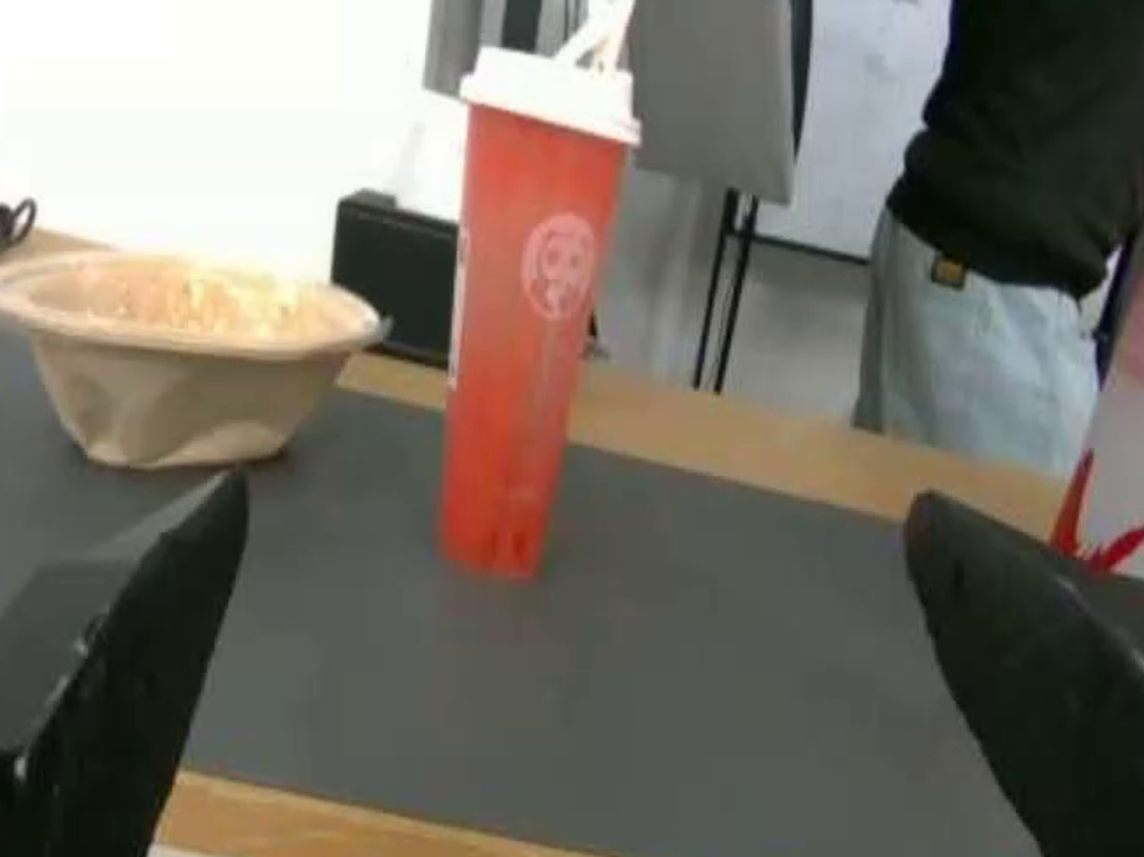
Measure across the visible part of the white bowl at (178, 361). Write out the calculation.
True span ≈ 12.6 cm
Edges: (169, 464), (187, 260)
Span in the image = √((187 - 169)² + (464 - 260)²) = 205 px
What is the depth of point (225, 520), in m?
0.119
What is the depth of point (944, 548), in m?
0.115
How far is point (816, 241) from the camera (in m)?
3.064
